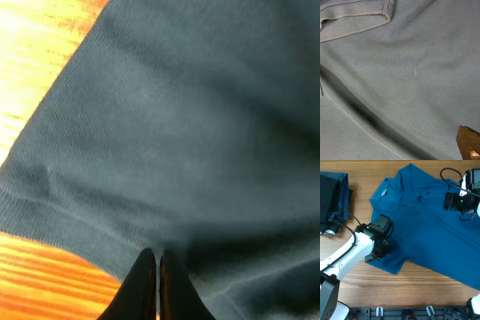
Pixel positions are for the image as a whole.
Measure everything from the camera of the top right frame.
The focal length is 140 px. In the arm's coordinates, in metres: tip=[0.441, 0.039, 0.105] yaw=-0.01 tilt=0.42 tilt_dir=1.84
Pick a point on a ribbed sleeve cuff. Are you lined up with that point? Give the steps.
Ribbed sleeve cuff: at (339, 22)
Spot straight below the gripper: (401, 101)
Gap right in the image ≈ -0.096 m
Gap up in the image ≈ 0.117 m
Image right, in the arm's axes = (cos(yaw), sin(yaw)) = (cos(-0.01), sin(-0.01)) = (1.000, -0.010)
Image up, in the arm's axes = (-sin(yaw), cos(yaw)) = (0.010, 1.000)
Move = gap right × image right + gap up × image up = -0.096 × (1.000, -0.010) + 0.117 × (0.010, 1.000) = (-0.095, 0.118) m
New position = tip + move = (0.441, 0.039) + (-0.095, 0.118) = (0.346, 0.157) m
Length of the move = √((-0.095)² + 0.118²) = 0.151 m
Lined up (within 0.02 m)? 0.151 ≥ 0.02, so no
